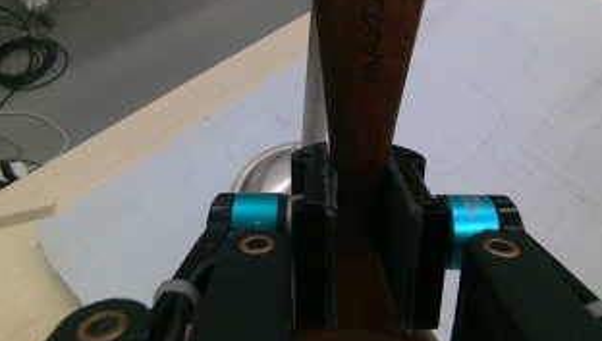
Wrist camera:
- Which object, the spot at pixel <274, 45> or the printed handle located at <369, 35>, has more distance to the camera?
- the spot at pixel <274, 45>
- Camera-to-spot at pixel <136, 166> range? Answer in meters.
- 0.422 m
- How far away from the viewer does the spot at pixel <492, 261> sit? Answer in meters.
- 0.066 m
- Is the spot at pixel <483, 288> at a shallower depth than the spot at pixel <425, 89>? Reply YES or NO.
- YES
